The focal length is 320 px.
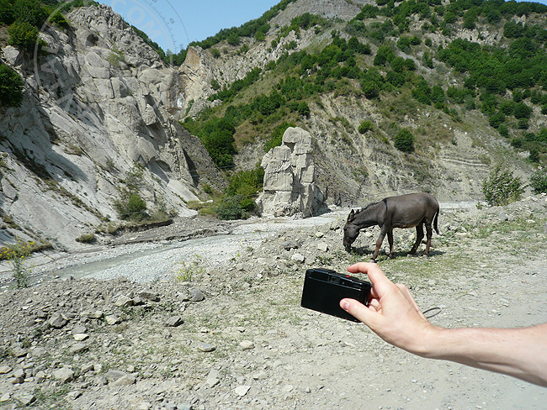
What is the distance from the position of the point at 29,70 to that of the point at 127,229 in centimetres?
1340

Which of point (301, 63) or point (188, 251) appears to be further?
point (301, 63)

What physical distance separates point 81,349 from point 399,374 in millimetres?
4889

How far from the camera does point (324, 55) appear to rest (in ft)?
209

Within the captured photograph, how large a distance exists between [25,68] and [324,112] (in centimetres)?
4052

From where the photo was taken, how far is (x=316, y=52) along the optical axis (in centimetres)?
6956

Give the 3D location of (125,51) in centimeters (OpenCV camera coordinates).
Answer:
(-2378, -2473, 5228)

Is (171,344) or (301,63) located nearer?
(171,344)

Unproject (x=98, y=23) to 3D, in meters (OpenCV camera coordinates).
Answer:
(-26.30, -27.44, 48.91)

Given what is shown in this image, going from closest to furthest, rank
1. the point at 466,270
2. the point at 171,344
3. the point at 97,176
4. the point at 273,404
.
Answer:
1. the point at 273,404
2. the point at 171,344
3. the point at 466,270
4. the point at 97,176

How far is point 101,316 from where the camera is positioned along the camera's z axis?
20.8ft

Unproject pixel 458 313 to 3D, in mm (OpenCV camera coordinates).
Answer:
(3342, 1972, 5875)

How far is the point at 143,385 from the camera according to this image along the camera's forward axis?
14.2 ft

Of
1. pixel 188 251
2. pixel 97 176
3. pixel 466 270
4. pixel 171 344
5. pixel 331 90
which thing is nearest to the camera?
pixel 171 344

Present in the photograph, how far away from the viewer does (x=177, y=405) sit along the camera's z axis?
12.8 ft

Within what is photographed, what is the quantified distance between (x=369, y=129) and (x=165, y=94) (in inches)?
1611

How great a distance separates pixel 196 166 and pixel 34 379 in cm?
3479

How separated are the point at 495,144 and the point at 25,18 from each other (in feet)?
196

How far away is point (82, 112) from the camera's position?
83.6 ft

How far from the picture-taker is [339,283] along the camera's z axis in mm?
2062

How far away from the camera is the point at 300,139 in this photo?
3039 cm

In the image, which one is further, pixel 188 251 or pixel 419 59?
pixel 419 59

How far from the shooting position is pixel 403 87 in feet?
194
